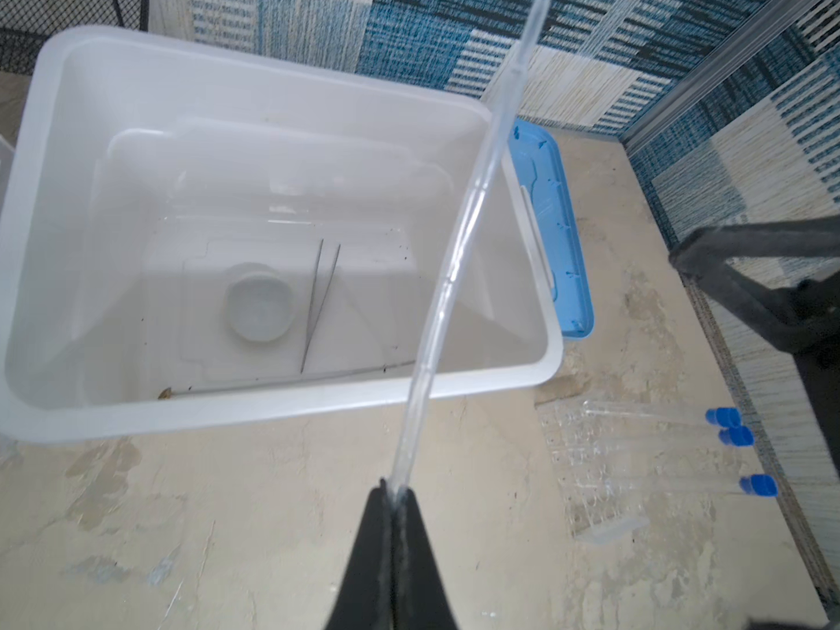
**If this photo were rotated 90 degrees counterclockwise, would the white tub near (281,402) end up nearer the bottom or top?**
Bottom

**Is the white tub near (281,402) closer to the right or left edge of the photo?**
Left

